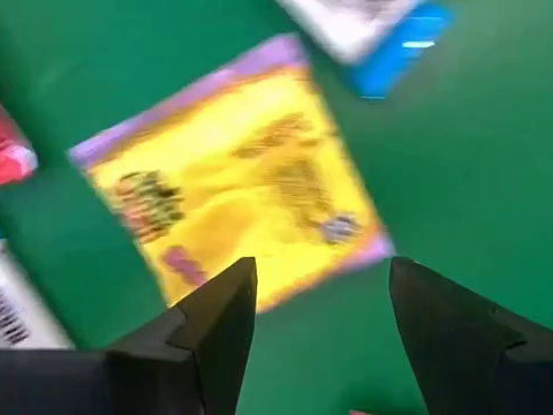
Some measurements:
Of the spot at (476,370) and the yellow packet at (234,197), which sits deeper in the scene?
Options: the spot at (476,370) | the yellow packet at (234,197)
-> the yellow packet at (234,197)
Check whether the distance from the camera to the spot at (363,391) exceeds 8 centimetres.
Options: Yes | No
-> Yes
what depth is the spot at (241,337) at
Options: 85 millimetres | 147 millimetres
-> 85 millimetres
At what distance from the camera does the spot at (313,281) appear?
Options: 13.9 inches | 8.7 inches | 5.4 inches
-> 5.4 inches
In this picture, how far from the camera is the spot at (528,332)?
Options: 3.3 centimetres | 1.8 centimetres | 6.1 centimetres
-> 6.1 centimetres
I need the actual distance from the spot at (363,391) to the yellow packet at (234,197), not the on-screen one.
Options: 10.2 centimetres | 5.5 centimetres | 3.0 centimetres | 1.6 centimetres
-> 10.2 centimetres
